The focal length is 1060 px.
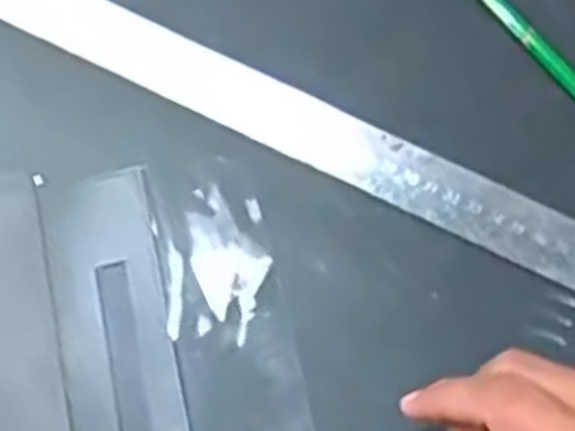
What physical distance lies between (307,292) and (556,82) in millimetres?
143

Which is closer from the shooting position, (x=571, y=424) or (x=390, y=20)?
(x=571, y=424)

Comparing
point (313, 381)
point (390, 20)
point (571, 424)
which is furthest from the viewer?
point (390, 20)

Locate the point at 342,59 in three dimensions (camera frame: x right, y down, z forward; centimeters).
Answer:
(2.4, -6.8, 46.6)

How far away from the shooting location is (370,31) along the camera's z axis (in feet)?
1.538

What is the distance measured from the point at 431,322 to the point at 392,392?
0.033 metres

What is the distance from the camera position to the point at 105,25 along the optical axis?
1.573ft

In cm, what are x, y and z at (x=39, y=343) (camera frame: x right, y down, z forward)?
(-9.8, 5.1, 42.3)

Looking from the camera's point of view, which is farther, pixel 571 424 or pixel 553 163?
pixel 553 163

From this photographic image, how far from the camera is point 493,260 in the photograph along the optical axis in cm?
43.0

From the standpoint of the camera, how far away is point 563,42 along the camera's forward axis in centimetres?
46.9

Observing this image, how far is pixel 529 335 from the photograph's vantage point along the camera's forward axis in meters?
0.422

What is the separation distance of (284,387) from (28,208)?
13.1 centimetres

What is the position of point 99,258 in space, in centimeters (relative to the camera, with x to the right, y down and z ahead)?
(-7.7, 1.8, 43.9)

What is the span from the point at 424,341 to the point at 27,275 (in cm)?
16.4

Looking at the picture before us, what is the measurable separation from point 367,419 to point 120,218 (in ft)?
0.435

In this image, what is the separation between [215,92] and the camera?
465mm

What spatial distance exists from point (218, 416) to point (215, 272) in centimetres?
6.0

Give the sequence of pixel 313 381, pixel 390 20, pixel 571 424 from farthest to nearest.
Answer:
pixel 390 20, pixel 313 381, pixel 571 424

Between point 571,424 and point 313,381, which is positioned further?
point 313,381

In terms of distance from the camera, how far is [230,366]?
420mm

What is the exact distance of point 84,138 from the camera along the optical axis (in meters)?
0.459

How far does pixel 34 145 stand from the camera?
45.7 cm
